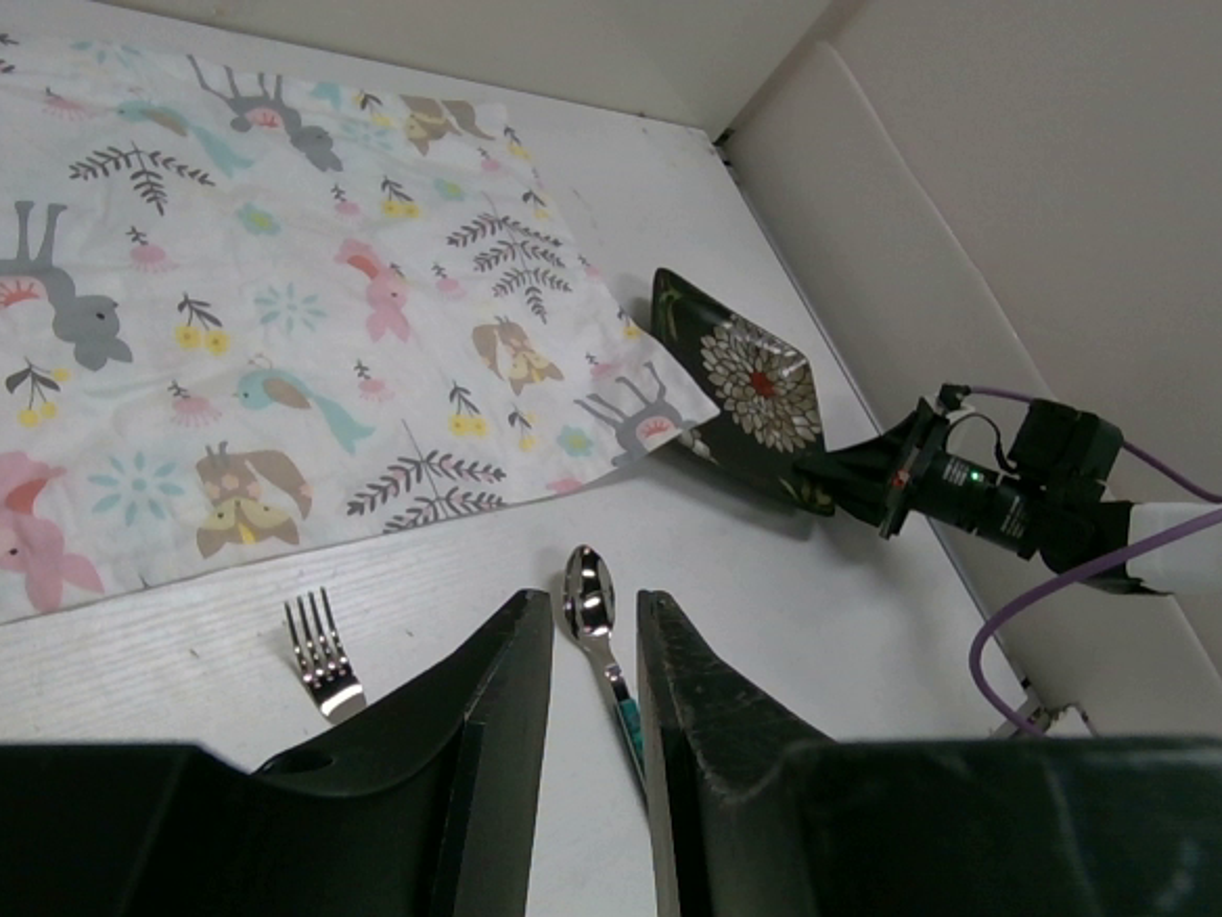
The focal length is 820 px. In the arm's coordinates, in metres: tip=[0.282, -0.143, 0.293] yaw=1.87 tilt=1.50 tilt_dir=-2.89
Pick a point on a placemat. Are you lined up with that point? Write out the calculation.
Placemat: at (197, 356)
Spot straight below the gripper: (233, 865)
Error right in the picture ≈ -0.081 m
Error up in the picture ≈ 0.244 m
Picture right, in the arm's axes = (cos(yaw), sin(yaw)) = (cos(1.87), sin(1.87)) = (-0.295, 0.956)
Picture up, in the arm's axes = (-sin(yaw), cos(yaw)) = (-0.956, -0.295)
Move = error right × picture right + error up × picture up = -0.081 × (-0.295, 0.956) + 0.244 × (-0.956, -0.295) = (-0.209, -0.149) m
New position = tip + move = (0.282, -0.143) + (-0.209, -0.149) = (0.073, -0.292) m
Distance to move = √((-0.209)² + (-0.149)²) = 0.257 m
Lined up (within 0.02 m)? 0.257 ≥ 0.02, so no
